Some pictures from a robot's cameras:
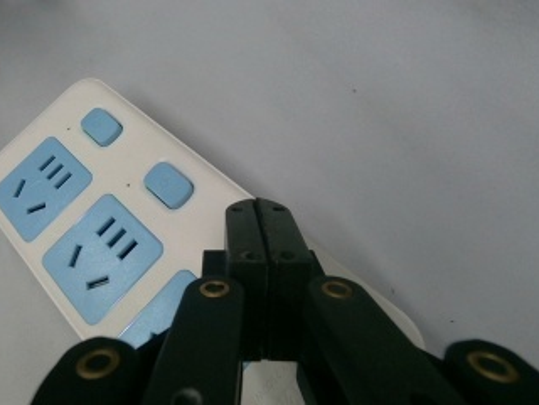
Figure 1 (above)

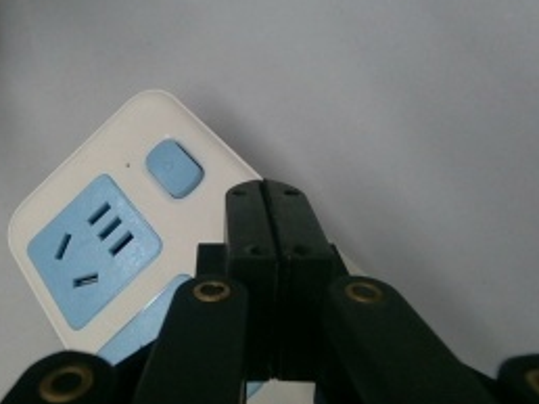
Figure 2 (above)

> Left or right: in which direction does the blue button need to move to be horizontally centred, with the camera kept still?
Right
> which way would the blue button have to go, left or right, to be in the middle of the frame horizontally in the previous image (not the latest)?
Right
